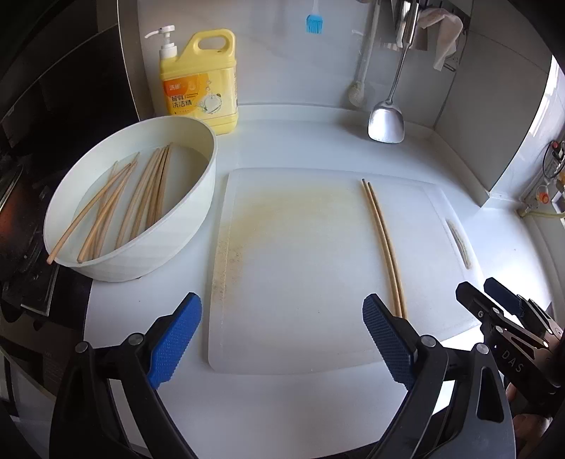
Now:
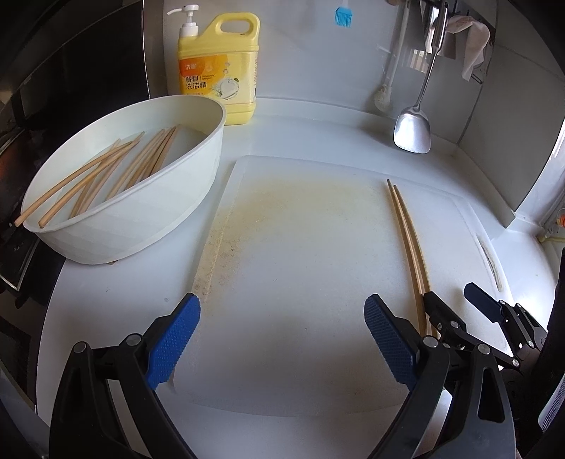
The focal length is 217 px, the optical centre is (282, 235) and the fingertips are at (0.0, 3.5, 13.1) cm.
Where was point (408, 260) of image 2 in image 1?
[381, 252]
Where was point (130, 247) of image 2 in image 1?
[154, 264]
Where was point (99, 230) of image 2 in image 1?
[131, 256]
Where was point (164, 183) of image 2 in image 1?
[179, 212]
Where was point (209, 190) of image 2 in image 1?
[210, 206]
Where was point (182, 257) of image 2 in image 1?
[198, 265]
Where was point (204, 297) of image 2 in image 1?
[222, 294]
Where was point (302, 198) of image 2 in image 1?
[289, 205]
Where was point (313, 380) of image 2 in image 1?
[316, 351]
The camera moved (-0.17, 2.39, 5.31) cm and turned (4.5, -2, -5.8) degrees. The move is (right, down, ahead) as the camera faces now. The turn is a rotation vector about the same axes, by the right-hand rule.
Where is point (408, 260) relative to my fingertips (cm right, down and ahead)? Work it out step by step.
Same point in image 1: (381, 252)
Lens distortion: too large to triangulate
Estimated depth: about 18.5 cm
Right of the camera: about 12.2 cm
Down from the camera: about 2.4 cm
From the fingertips = (right, down, depth) - fingertips = (12.2, 2.4, 18.5) - (0.0, 3.5, 13.1) = (12.2, -1.1, 5.4) cm
Between the fingers? no
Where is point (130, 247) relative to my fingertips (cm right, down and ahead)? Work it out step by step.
Same point in image 1: (154, 264)
Lens distortion: too large to triangulate
Estimated depth: about 15.5 cm
Right of the camera: about -13.3 cm
Down from the camera: about 1.0 cm
From the fingertips = (right, down, depth) - fingertips = (-13.3, 1.0, 15.5) - (0.0, 3.5, 13.1) = (-13.3, -2.5, 2.4) cm
Between the fingers? no
